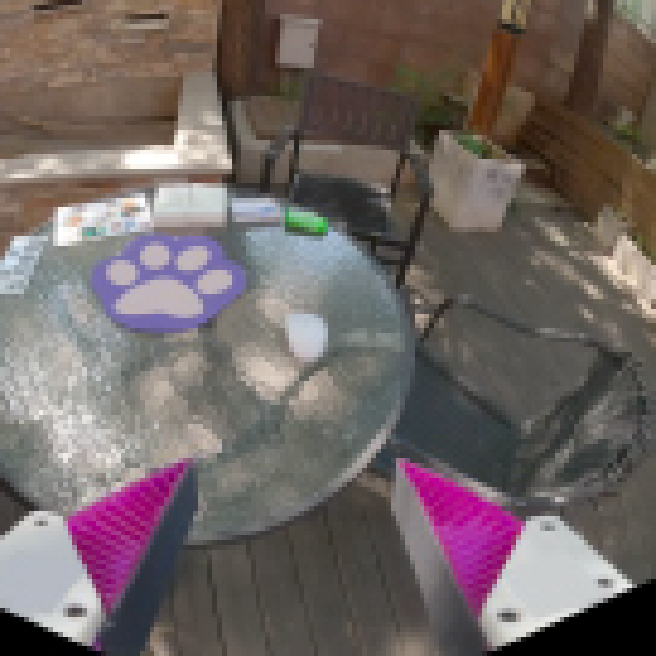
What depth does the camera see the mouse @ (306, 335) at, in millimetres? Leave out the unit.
631

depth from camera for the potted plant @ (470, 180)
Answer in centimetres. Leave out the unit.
233.6

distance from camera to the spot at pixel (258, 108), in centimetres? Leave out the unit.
273.4

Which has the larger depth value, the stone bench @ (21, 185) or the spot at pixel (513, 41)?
spot at pixel (513, 41)

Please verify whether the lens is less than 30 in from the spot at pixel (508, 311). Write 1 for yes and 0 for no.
0

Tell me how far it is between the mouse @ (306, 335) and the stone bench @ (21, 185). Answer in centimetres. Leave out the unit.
158.4

